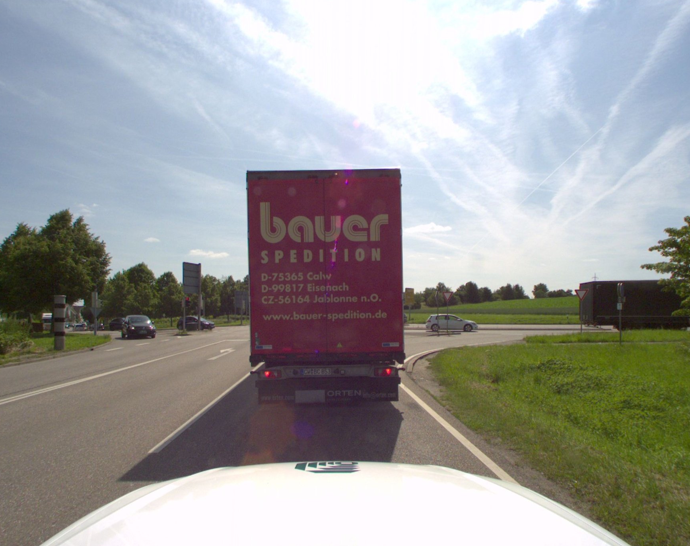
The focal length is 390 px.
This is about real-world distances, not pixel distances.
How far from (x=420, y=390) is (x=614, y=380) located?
4.72 metres

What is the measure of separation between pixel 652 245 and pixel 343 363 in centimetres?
1100

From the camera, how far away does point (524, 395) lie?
7924mm

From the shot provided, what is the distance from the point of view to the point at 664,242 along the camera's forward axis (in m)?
12.8

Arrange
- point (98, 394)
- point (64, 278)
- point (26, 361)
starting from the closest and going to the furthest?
point (98, 394), point (26, 361), point (64, 278)

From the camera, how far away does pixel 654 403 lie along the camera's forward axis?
22.9ft

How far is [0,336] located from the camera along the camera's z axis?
16.9 m

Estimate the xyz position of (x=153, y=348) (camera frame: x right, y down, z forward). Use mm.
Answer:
(-9359, 3621, 17863)

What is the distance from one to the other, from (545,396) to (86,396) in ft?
29.3

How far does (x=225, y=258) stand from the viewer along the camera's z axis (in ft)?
20.5

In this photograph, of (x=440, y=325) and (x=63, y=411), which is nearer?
(x=63, y=411)

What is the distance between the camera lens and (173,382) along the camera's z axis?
28.4 feet

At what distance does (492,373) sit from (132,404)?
9.93 meters

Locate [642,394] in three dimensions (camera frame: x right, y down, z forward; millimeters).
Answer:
(5633, 2317, 7541)

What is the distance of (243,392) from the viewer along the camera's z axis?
737cm

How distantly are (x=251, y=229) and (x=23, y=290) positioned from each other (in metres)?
29.0

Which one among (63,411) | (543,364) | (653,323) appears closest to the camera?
(63,411)

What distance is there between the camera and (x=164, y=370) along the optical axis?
416 inches

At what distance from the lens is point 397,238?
6558 mm

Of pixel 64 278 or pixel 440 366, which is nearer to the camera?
pixel 440 366

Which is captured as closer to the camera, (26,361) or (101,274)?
(26,361)

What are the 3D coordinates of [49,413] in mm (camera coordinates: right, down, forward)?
(-4826, 2239, 5777)

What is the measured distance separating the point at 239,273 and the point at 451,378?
549cm
